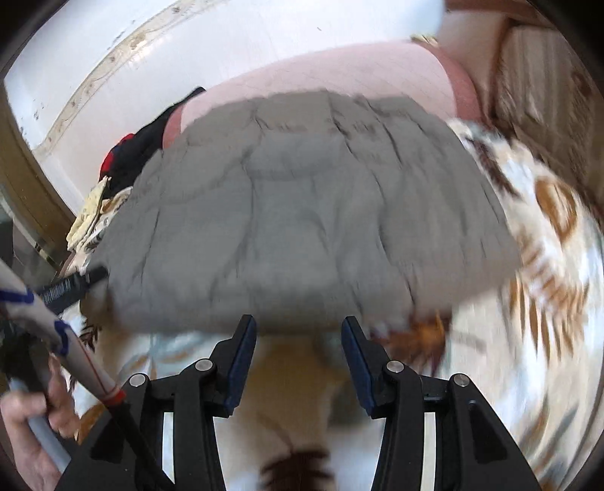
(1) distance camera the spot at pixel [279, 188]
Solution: 17.6 centimetres.
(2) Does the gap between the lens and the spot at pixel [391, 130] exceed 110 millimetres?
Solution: Yes.
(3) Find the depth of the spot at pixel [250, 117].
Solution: 22.8 centimetres.
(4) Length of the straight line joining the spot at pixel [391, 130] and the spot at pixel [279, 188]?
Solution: 14.2 centimetres.
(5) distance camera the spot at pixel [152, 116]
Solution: 59.1 centimetres.
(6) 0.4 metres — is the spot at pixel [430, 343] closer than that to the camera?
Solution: Yes.
